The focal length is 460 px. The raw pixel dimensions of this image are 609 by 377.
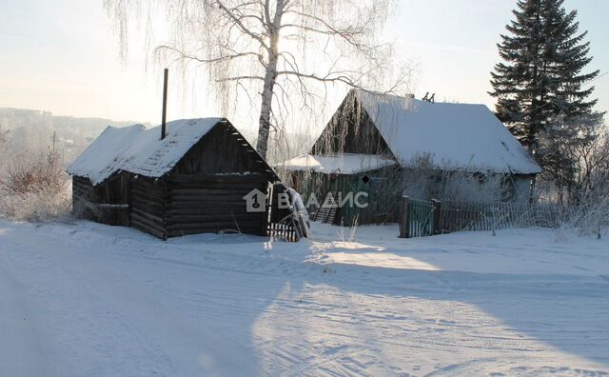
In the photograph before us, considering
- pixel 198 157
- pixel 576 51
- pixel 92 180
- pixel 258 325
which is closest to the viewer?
pixel 258 325

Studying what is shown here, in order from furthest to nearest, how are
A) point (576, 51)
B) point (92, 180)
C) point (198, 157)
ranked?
point (576, 51), point (92, 180), point (198, 157)

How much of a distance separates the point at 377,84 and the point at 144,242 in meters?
8.20

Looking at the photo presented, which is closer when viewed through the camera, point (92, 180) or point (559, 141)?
point (92, 180)

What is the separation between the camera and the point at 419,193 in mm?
20703

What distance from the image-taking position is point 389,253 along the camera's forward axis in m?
10.8

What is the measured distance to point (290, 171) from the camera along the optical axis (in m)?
19.7

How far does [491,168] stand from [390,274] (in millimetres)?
15727

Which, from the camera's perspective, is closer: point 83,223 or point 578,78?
point 83,223

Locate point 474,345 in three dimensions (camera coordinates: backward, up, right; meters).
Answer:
(-5.71, -1.93, 2.10)

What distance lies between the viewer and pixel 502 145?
24656 mm

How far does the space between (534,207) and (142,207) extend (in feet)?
44.7

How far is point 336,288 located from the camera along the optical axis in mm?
8148

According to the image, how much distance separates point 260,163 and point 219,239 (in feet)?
8.53

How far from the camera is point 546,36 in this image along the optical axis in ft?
91.7

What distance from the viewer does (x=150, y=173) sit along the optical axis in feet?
40.7

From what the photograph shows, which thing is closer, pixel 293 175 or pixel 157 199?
pixel 157 199

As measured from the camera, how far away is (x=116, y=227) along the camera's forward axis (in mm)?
14602

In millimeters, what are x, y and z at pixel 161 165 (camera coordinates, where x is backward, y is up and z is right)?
(-12516, 631, -3876)

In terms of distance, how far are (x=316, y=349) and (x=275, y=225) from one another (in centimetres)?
870

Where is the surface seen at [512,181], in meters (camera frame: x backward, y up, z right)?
(-23.62, 0.36, 10.62)

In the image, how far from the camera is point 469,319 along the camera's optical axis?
668cm

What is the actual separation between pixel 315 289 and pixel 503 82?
26.3m
